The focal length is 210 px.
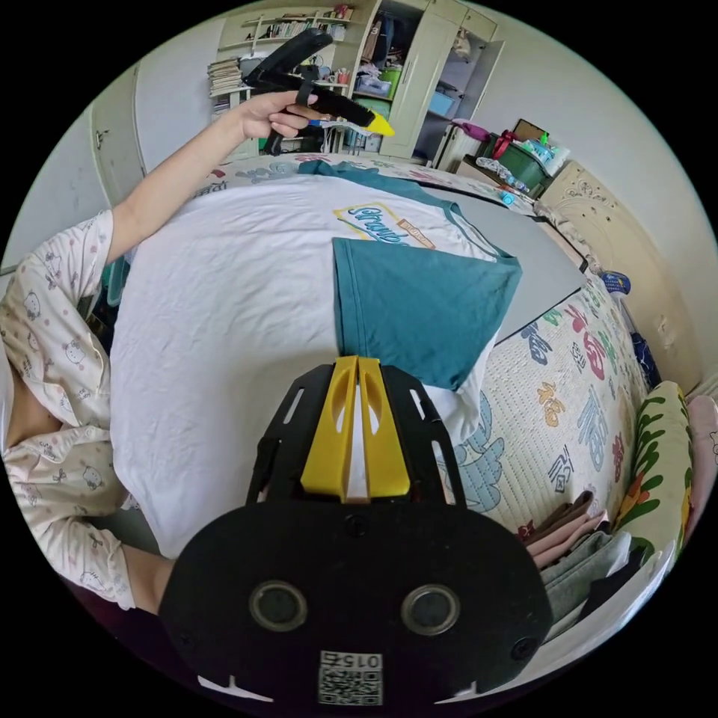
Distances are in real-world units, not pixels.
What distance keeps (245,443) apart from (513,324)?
1.594 ft

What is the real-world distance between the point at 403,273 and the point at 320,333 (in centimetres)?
17.5

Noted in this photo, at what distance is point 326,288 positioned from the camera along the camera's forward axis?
290 mm

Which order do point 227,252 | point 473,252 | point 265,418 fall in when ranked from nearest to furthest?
1. point 265,418
2. point 227,252
3. point 473,252

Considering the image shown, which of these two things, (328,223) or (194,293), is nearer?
(194,293)

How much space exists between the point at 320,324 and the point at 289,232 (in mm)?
211

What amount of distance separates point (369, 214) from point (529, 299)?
0.436m

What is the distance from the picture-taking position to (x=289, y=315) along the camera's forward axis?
0.865 feet

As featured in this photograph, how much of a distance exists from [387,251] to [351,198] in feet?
0.728

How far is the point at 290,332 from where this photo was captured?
0.256 meters

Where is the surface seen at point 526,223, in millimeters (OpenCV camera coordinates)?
(945, -786, 798)

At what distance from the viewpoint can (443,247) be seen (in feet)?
1.292

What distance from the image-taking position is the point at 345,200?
1.333 ft

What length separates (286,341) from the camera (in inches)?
9.85

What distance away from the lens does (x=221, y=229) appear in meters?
0.311

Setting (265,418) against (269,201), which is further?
(269,201)

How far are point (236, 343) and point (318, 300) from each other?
0.123 metres

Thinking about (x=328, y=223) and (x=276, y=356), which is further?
(x=328, y=223)

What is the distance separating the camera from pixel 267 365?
0.234m

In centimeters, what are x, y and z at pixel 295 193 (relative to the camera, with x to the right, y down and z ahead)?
(-15.2, -40.4, 39.3)

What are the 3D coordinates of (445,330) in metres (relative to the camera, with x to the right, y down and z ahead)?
(0.126, -0.048, 0.292)

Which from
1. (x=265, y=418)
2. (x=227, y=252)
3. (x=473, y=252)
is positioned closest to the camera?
(x=265, y=418)

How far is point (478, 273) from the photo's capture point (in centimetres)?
37.5
